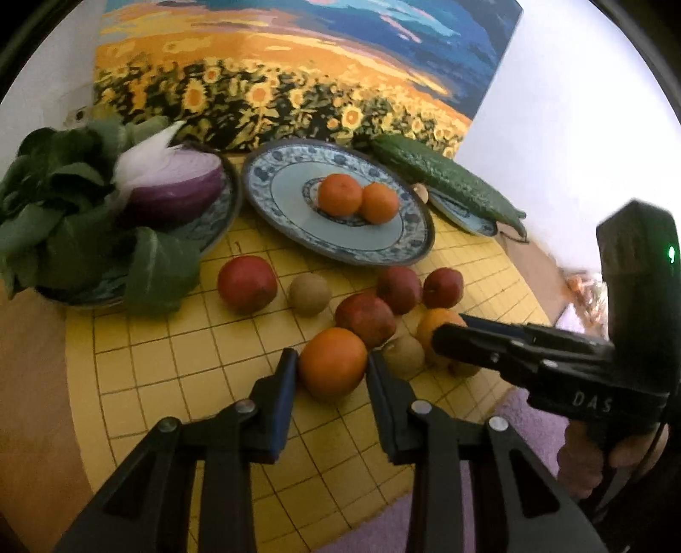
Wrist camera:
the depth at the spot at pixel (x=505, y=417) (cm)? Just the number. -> 14.9
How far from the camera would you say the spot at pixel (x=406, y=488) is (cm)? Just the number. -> 10.8
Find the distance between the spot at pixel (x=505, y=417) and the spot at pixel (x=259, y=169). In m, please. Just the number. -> 0.283
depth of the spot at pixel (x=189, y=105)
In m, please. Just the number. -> 0.167
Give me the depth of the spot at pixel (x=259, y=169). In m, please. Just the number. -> 0.198
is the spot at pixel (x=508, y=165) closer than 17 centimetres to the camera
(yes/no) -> No.
